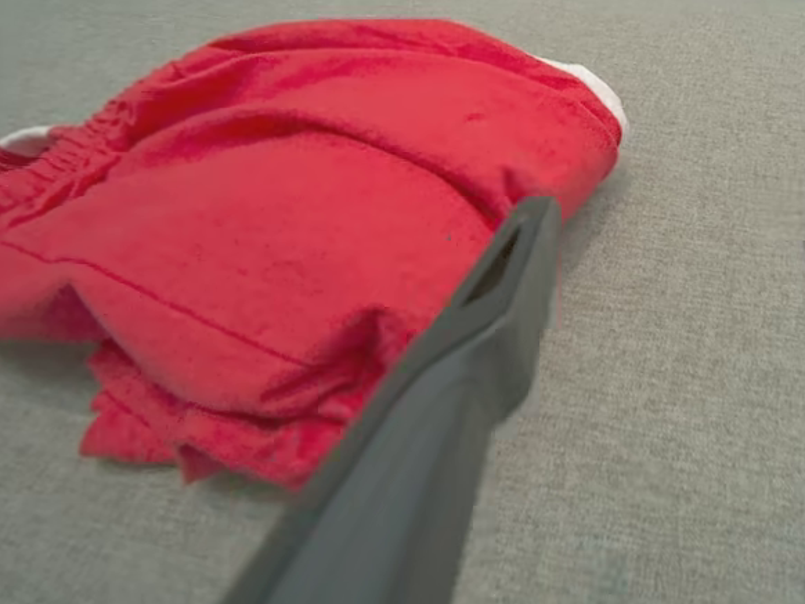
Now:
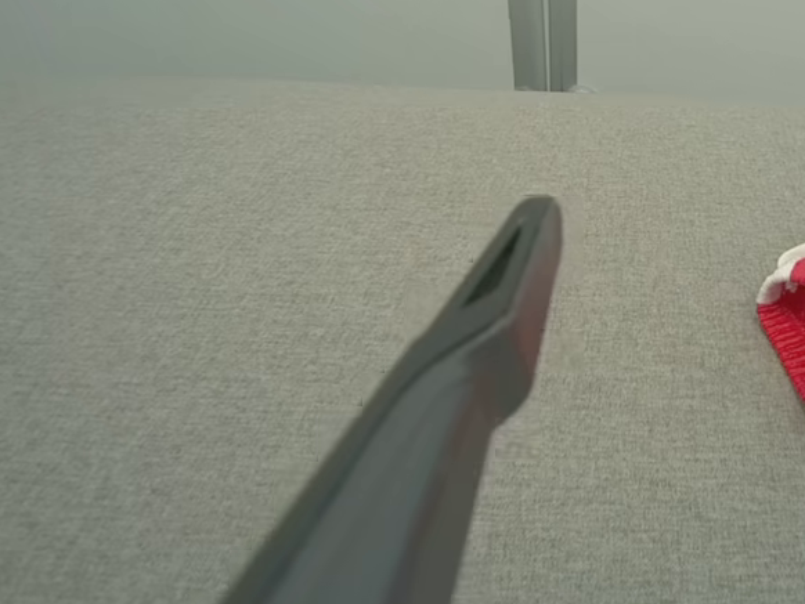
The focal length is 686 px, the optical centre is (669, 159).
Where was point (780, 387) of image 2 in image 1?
out of view
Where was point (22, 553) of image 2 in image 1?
[140, 485]
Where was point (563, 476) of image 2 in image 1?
[731, 491]
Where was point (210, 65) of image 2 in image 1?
out of view
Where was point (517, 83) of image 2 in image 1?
out of view
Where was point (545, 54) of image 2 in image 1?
out of view
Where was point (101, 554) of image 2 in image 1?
[217, 500]
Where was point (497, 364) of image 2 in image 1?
on the gripper
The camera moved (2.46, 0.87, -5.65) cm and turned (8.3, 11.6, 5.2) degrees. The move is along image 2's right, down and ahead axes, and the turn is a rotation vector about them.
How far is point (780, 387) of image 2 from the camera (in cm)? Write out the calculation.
Match in image 1: out of view, so can't triangulate
Depth by eye ≈ 25.7 cm
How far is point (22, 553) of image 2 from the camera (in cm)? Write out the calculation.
Match in image 1: (140, 485)
Lens distortion: too large to triangulate
Depth by eye ≈ 18.6 cm
